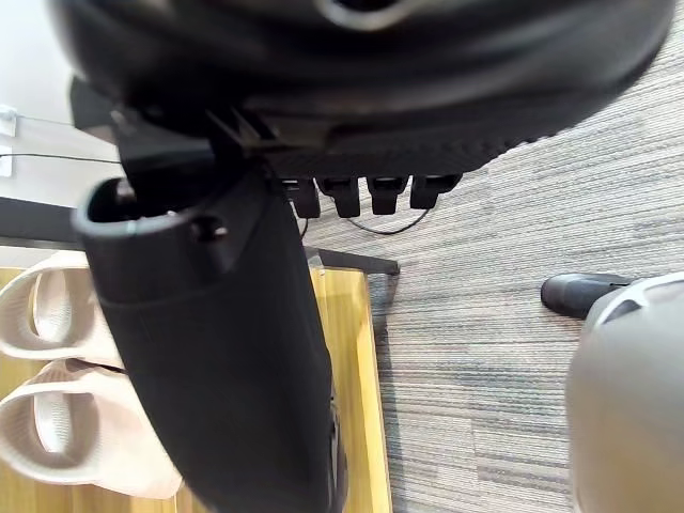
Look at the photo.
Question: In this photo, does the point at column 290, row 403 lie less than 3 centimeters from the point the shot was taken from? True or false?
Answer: false

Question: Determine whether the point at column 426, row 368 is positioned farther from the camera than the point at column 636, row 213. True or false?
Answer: true

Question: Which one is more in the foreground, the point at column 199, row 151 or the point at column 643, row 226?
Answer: the point at column 199, row 151

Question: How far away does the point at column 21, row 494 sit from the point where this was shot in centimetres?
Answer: around 31.6 centimeters

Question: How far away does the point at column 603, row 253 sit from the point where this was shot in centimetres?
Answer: around 47.1 centimeters

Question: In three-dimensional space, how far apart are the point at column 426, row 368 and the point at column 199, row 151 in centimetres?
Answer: around 61.9 centimeters

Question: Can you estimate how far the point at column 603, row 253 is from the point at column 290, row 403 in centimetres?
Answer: around 56.5 centimeters

